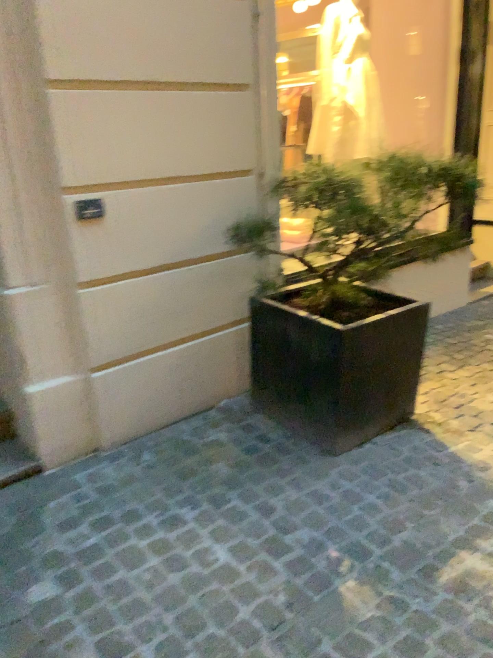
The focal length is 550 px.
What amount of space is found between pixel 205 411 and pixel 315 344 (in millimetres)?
764

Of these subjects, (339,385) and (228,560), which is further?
(339,385)

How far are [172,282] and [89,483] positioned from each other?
94 centimetres

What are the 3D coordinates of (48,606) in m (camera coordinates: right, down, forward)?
(-0.59, 0.85, 1.64)

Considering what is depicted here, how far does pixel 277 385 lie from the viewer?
260 centimetres

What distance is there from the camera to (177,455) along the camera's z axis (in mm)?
2430

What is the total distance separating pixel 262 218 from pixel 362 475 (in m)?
1.35

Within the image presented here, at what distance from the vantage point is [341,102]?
376 cm

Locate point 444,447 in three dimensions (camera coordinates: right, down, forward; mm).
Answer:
(903, 570, 2488)

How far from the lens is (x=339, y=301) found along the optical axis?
2418 mm

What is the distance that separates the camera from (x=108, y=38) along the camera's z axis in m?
2.08

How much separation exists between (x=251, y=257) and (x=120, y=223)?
76cm

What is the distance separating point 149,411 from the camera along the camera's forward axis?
8.48 feet

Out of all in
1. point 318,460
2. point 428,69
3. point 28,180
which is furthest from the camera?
point 428,69

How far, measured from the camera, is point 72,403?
2.35m

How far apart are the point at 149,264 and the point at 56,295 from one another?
0.42 metres

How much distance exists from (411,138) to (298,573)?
3563mm

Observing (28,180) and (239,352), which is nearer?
(28,180)

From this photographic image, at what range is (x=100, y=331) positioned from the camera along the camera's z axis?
2346 mm

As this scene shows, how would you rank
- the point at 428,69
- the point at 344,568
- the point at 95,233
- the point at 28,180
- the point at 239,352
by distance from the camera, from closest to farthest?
the point at 344,568
the point at 28,180
the point at 95,233
the point at 239,352
the point at 428,69

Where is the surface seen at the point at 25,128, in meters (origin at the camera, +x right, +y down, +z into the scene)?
(-0.81, -0.71, 2.01)

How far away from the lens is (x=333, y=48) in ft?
12.1

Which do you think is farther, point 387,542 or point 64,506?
point 64,506
